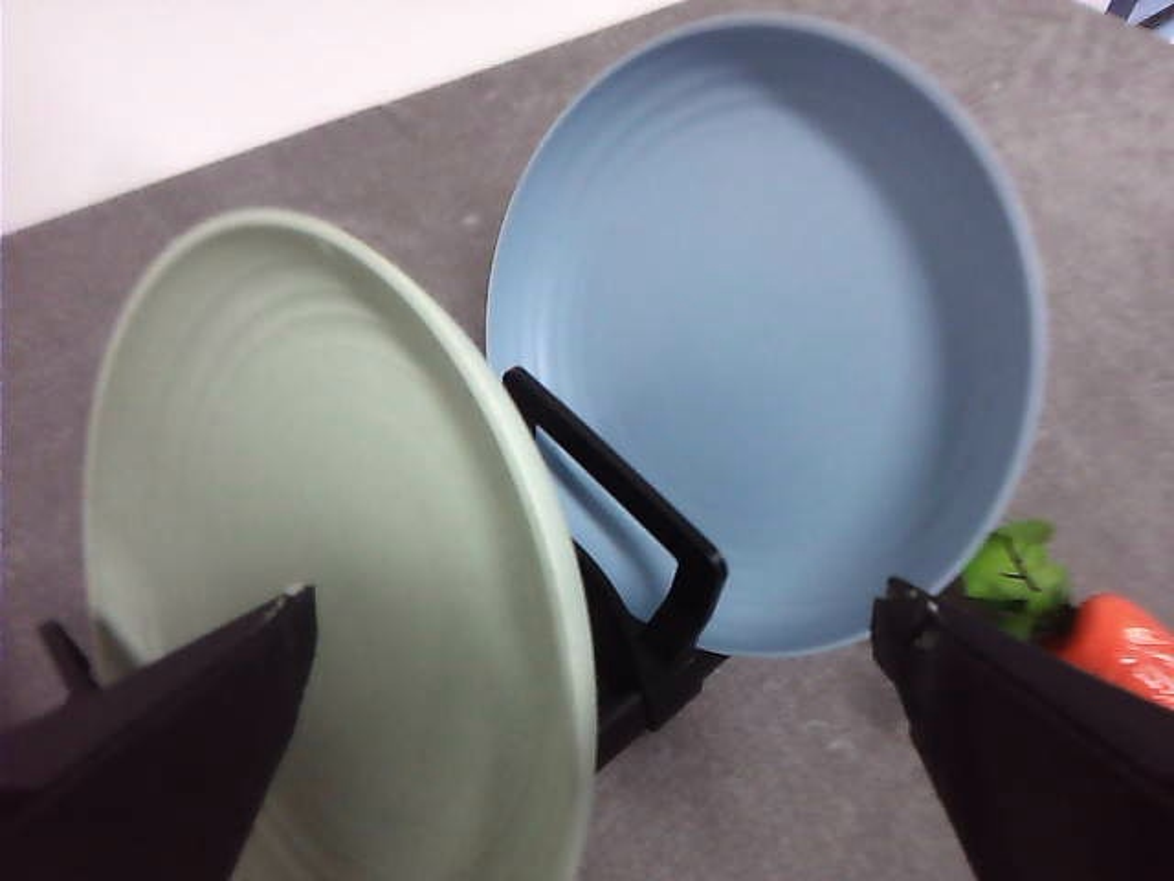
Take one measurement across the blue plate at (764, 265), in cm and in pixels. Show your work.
Real size ≈ 19.5 cm
Edges: (605, 74), (966, 558)
Size in the image = √((966 − 605)² + (558 − 74)²) = 604 px
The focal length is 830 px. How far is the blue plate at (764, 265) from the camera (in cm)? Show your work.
Distance from the camera = focal length × real size / size in the image = 830 × 19.5 / 604 = 26.8 cm
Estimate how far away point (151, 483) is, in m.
0.243
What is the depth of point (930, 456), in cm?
24.1
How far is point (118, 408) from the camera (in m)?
0.241
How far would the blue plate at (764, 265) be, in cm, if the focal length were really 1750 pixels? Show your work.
Distance from the camera = focal length × real size / size in the image = 1750 × 19.5 / 604 = 56.5 cm
